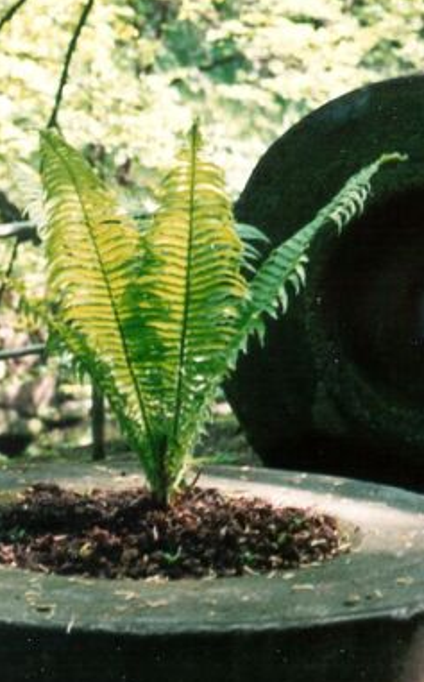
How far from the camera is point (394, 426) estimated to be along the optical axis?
573 cm

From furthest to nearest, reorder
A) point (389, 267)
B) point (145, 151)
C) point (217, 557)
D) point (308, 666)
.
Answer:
1. point (145, 151)
2. point (389, 267)
3. point (217, 557)
4. point (308, 666)

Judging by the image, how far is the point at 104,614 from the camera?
113 inches

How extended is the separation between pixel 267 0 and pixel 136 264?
7.89m

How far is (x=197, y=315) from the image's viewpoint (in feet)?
11.8

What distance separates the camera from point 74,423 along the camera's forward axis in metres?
12.3

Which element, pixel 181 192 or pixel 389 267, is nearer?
pixel 181 192

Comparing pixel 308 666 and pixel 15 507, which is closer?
pixel 308 666

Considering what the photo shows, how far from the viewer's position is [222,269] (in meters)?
3.53

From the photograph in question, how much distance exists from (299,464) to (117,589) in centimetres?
290

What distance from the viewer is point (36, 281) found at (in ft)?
37.6

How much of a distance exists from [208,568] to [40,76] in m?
7.43

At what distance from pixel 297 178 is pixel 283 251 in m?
2.09

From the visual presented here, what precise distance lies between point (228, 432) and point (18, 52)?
2.80 m

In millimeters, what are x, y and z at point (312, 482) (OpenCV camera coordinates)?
(259, 366, 4185)

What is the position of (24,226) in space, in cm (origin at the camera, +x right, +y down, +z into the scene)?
(-72, -44, 623)

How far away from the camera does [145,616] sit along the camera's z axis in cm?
287

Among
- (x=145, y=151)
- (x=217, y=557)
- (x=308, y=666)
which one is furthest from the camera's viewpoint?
(x=145, y=151)

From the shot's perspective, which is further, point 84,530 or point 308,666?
point 84,530

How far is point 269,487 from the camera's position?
410cm

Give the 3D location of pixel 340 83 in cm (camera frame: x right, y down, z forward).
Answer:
(98, -195, 1245)

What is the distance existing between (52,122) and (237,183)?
509cm

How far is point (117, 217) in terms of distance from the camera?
11.6 ft
